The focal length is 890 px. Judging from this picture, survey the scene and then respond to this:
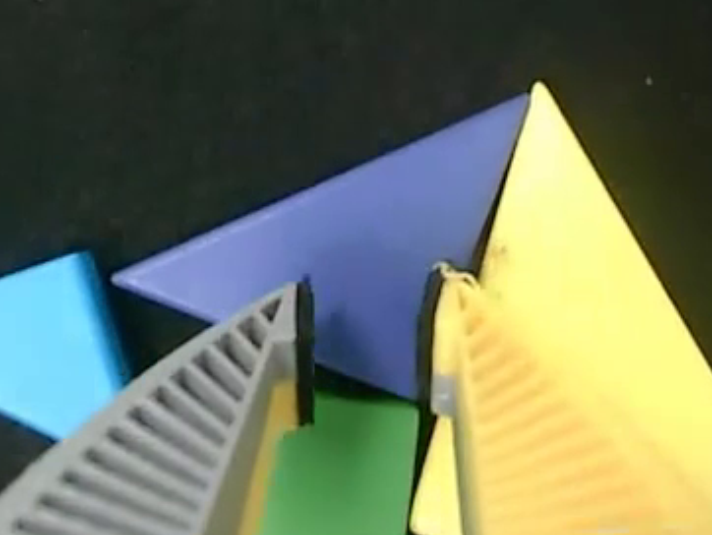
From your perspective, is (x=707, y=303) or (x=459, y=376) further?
(x=707, y=303)

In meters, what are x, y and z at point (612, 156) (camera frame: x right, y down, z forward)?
(0.039, -0.017, 0.134)

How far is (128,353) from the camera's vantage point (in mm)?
136

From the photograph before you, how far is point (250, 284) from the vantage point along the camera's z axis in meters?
0.128

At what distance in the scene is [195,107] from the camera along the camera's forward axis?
0.132 m

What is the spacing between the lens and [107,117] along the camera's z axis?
5.19 inches

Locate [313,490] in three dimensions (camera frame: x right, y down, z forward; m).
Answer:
(-0.006, 0.031, 0.129)

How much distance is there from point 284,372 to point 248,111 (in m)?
0.042

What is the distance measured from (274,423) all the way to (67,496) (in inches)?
1.15

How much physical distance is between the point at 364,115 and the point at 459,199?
0.77 inches

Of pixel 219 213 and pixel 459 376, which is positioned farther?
pixel 219 213

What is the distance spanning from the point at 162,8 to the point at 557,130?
0.201 ft

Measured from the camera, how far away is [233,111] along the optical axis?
132 mm

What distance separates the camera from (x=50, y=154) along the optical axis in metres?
0.132

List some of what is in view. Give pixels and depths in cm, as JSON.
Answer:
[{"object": "light blue triangle", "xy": [14, 335], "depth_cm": 12.9}, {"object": "dark blue triangle", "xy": [360, 256], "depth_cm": 12.8}]

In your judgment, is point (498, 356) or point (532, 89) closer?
point (498, 356)

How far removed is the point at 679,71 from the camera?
0.133 meters

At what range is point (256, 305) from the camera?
116 millimetres
